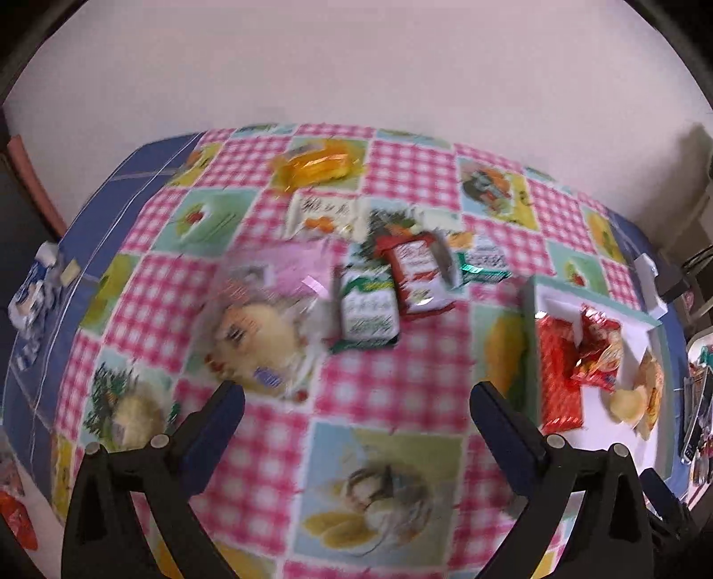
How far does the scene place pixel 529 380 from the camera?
200mm

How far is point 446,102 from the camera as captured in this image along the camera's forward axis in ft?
1.037

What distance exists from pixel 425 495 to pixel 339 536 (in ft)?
0.236

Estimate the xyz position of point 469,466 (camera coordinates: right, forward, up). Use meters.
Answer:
(0.091, 0.176, -0.128)

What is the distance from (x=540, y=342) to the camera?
0.708ft

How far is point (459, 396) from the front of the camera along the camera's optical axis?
20.6 cm

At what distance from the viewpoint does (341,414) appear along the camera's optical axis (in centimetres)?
19.7

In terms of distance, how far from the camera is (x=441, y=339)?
229mm

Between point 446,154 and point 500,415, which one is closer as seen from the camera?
point 500,415

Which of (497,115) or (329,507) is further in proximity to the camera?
(497,115)

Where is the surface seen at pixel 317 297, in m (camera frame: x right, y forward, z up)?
(-0.031, 0.227, 0.007)

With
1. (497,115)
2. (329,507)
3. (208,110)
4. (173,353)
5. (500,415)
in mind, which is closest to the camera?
(500,415)

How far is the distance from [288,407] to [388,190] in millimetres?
269

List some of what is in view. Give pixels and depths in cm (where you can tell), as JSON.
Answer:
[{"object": "blue-white packet", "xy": [31, 299]}, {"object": "orange packet", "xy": [317, 167], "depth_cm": 28.8}, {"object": "white packet", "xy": [323, 214], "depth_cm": 26.8}, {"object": "green-white packet", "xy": [367, 312], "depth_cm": 21.1}, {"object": "red packet", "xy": [416, 276], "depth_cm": 22.9}]

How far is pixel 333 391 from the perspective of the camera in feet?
0.675

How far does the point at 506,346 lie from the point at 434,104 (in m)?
0.362

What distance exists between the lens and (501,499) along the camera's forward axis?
0.160 m

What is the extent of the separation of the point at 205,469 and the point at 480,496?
0.669ft
